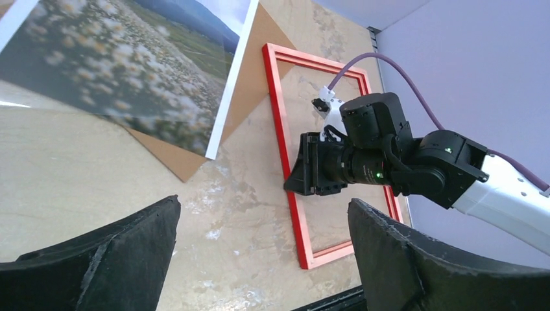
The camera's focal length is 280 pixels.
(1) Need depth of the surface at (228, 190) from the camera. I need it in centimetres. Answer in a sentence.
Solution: The estimated depth of the surface at (228, 190) from the camera is 45.1 cm.
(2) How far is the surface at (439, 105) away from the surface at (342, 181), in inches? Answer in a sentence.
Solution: The distance separating the surface at (439, 105) and the surface at (342, 181) is roughly 20.6 in.
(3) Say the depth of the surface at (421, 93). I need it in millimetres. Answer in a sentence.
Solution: The distance from the camera to the surface at (421, 93) is 803 mm.
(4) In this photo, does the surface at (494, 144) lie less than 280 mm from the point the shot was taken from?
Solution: no
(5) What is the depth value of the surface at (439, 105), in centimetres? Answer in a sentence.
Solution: From the lens, the surface at (439, 105) is about 76.2 cm away.
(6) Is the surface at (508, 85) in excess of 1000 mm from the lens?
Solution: no
